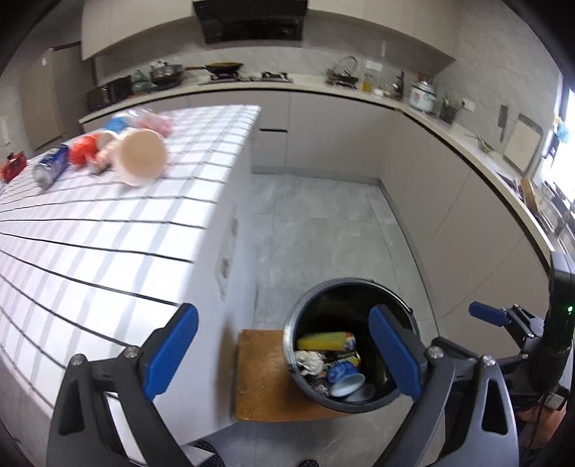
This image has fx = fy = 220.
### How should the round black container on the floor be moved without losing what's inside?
Hold it by opposite sides of the rim and keep it level as you lift it.

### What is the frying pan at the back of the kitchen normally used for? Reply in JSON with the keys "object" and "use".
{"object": "frying pan", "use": "frying food on a stove"}

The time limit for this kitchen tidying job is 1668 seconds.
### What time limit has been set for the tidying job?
1668 seconds

### What's the distance to the counter at (108,229) from the camera position?
About 0.175 m

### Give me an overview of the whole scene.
This is a kitchen with pale cabinets, a grey floor and worktops along the back and right side. On the left is a long surface with a white and grey grid pattern and some colourful items at its far end. Black gripper parts with blue pads show at the bottom of the view.

